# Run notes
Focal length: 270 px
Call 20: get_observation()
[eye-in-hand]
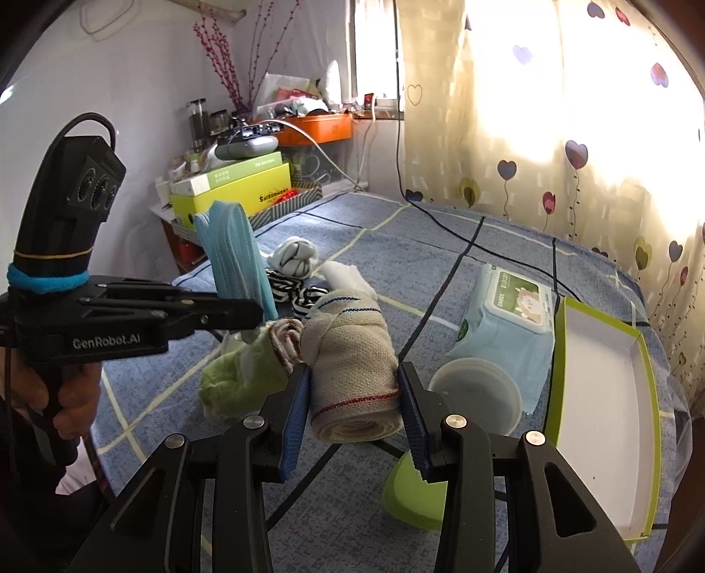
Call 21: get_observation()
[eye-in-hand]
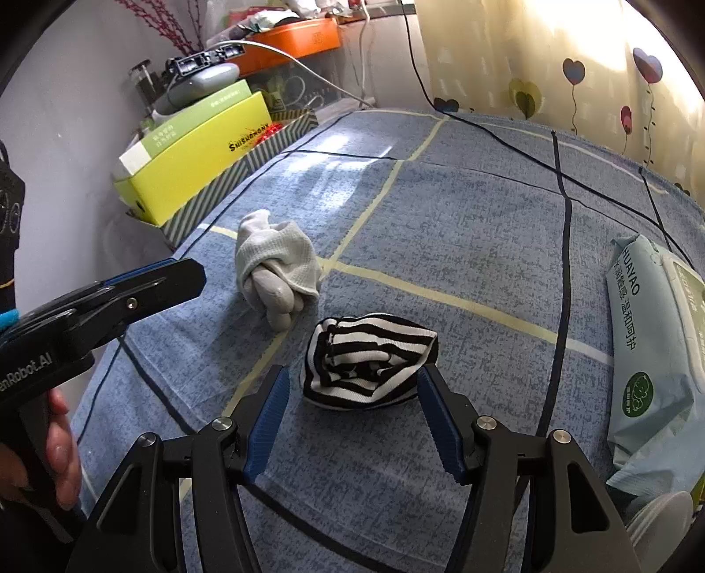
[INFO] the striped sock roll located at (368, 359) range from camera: 12.7 cm
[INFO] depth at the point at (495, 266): 16.8 cm
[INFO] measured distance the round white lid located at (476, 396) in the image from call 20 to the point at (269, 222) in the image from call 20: 51.4 cm
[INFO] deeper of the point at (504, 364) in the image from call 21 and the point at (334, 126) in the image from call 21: the point at (334, 126) in the image from call 21
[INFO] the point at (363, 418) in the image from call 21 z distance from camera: 13.4 cm
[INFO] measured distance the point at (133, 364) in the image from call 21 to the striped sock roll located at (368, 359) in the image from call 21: 21.5 cm
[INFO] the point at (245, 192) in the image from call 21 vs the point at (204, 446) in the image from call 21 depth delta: 22.3 cm
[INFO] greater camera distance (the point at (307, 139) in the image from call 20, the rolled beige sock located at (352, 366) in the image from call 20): the point at (307, 139) in the image from call 20
